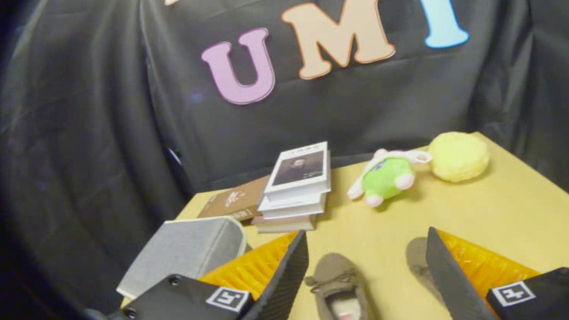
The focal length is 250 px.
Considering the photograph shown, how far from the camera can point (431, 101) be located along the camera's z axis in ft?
2.670

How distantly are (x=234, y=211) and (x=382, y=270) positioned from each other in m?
0.447

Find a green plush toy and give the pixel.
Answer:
(387, 176)

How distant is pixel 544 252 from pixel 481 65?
816 millimetres

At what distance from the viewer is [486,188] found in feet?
1.559

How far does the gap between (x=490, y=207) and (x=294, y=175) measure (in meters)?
0.519

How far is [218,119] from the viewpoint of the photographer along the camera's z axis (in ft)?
3.616

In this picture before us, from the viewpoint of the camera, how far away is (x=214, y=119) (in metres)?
1.105

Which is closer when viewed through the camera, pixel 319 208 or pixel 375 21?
pixel 319 208

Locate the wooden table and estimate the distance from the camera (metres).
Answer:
[534, 218], 0.309 metres

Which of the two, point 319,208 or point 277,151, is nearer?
point 319,208

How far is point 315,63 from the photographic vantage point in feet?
2.988

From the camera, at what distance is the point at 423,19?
2.318 feet

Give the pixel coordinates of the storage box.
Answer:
(185,251)

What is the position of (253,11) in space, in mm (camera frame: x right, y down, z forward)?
(-184, -668, 870)

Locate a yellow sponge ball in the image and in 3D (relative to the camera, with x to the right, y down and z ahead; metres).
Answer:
(460, 155), at (0.423, -0.004, 0.508)

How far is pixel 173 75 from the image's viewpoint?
105.3cm

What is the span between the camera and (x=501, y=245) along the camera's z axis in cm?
31.5

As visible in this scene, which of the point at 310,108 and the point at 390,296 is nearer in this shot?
the point at 390,296

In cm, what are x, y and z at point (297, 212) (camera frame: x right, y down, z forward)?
(2.8, 15.4, 63.9)

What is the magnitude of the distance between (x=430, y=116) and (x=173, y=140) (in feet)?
3.794
